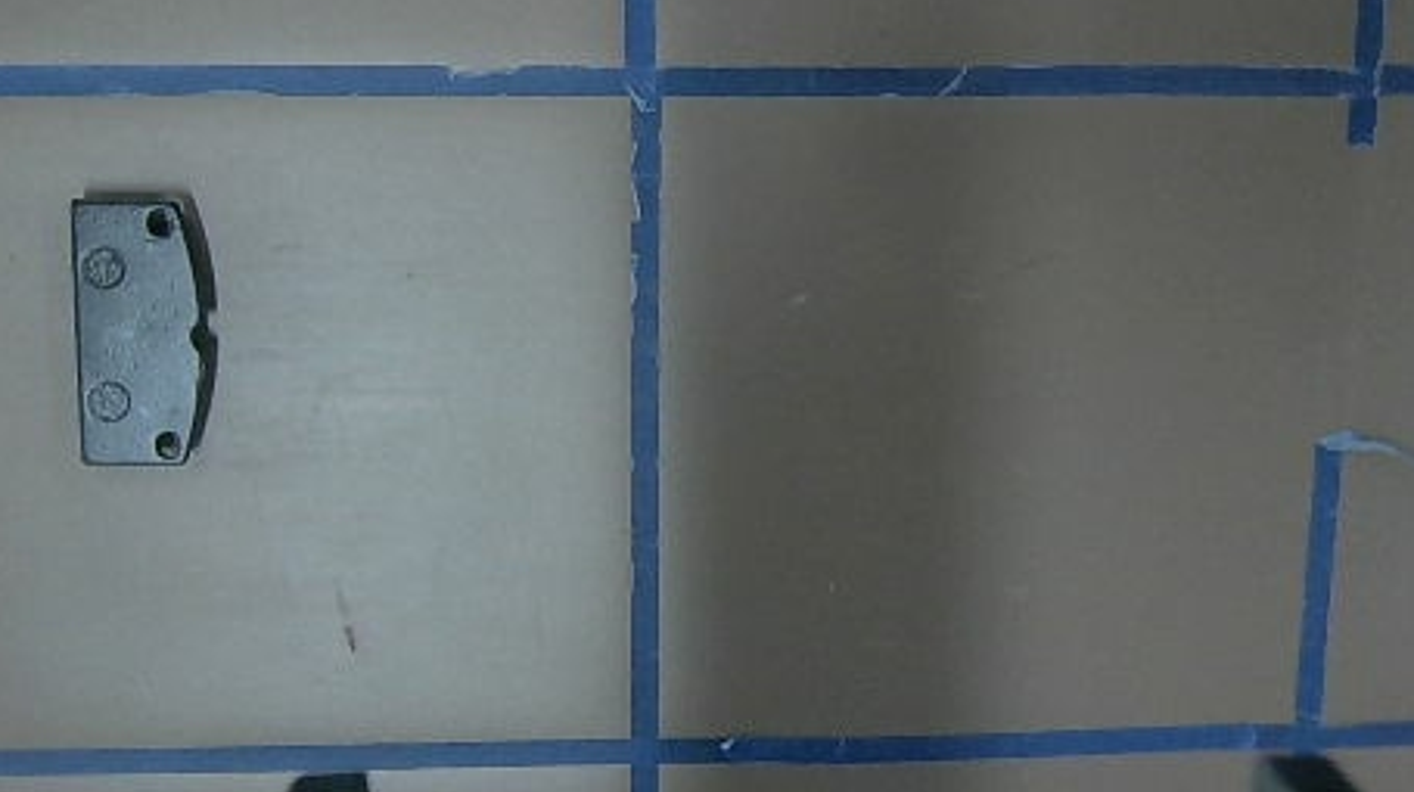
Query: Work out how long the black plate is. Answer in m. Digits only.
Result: 0.092
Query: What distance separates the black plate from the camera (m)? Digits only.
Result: 0.474
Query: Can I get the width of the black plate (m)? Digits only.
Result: 0.044
